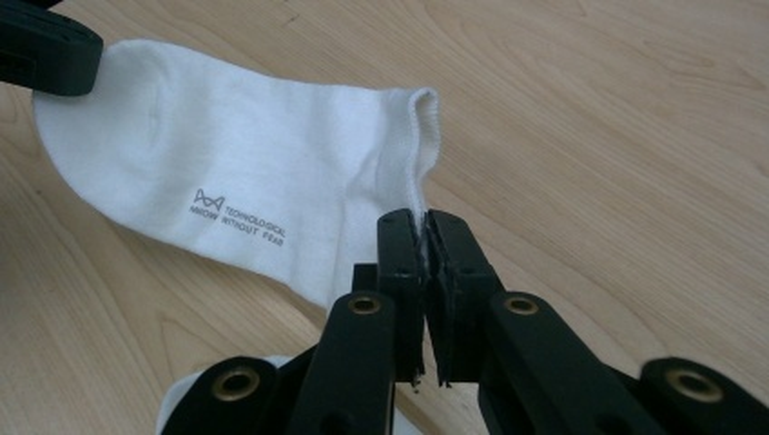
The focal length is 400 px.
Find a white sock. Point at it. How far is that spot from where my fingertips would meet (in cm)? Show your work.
Where the fingertips would meet: pixel (415, 240), depth ≈ 11.2 cm
White sock: pixel (253, 167), depth ≈ 16.1 cm
Forward = object depth − fingertip depth = 16.1 − 11.2 = 4.9 cm
Right of the fingertips ≈ -6.2 cm
Down from the fingertips ≈ -2.7 cm
Straight-line distance = √(forward² + right² + down²) = √(4.9² + (-6.2)² + (-2.7)²) = 8.4 cm
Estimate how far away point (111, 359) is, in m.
0.166
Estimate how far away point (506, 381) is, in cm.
6.5
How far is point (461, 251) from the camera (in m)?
0.083
